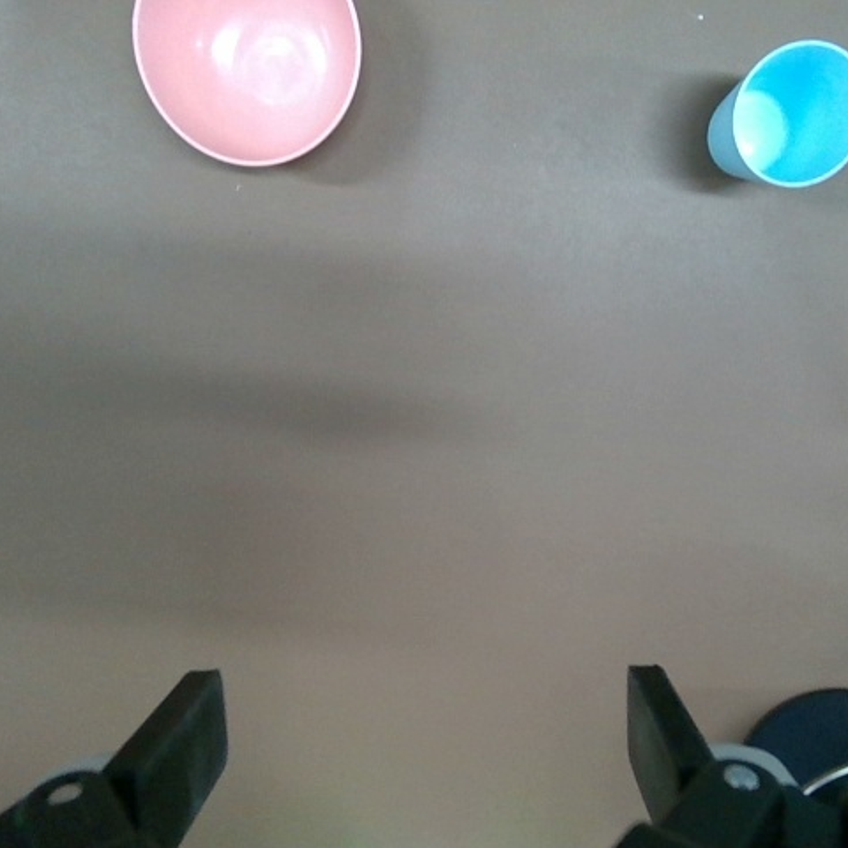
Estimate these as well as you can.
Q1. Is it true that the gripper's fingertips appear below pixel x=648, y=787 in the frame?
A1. no

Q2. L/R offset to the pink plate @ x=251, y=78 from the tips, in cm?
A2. left by 13.3 centimeters

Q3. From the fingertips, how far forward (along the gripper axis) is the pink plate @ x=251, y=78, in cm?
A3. 31.6 centimeters

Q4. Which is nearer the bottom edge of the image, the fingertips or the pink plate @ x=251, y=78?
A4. the fingertips

